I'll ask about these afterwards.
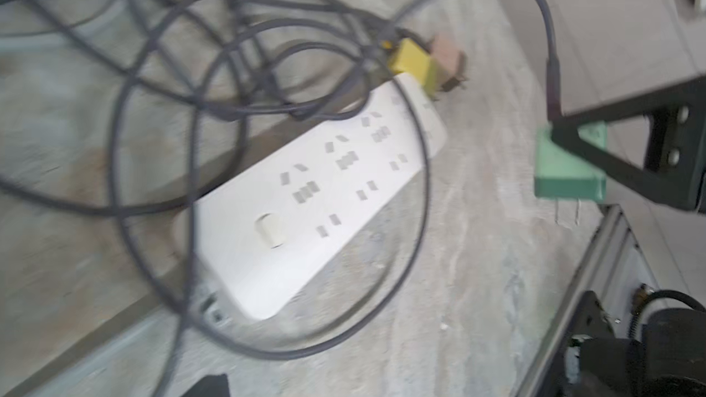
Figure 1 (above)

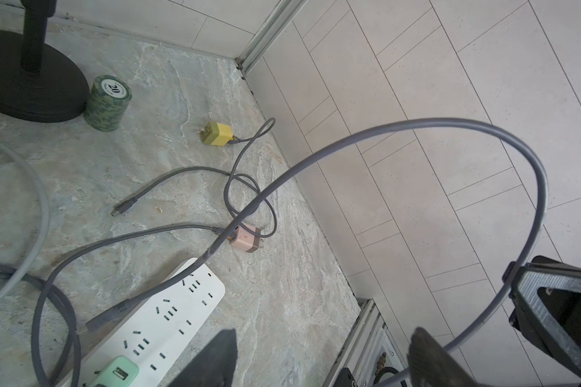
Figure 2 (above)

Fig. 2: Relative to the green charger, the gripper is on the right.
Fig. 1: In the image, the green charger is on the right.
